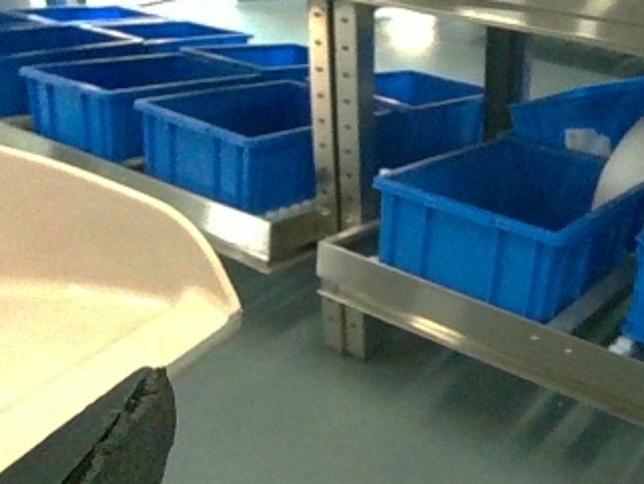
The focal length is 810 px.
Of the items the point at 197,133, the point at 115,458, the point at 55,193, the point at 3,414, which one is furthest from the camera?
the point at 197,133

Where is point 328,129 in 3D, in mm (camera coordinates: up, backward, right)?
(213, -1522, 17)

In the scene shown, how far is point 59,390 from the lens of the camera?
0.235 m

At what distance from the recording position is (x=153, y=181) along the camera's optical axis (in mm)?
1769

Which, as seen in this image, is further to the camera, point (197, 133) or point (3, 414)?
point (197, 133)

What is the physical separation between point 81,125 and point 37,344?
1.789 m

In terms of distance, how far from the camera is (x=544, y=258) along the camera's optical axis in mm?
1196

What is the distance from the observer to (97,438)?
0.285 ft

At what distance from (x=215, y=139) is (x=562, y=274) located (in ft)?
2.450

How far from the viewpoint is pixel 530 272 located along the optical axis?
4.009 feet

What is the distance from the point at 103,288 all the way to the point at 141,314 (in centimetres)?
2.0

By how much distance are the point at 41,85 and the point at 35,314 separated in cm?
189.5

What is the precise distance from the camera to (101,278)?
28.8 centimetres

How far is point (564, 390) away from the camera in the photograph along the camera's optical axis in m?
1.185

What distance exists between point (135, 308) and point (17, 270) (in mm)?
49

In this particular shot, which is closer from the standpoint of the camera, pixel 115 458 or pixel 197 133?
pixel 115 458

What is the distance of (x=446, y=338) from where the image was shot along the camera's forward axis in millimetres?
1330

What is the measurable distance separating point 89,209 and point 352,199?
1305mm

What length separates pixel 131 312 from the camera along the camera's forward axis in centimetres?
28.0

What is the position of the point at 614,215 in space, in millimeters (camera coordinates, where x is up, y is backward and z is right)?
(44, -1314, 501)

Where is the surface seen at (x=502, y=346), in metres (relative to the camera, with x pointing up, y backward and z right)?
(-0.167, -1.259, 0.291)

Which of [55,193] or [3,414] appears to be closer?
[3,414]

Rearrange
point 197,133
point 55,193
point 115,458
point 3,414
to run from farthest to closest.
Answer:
point 197,133, point 55,193, point 3,414, point 115,458
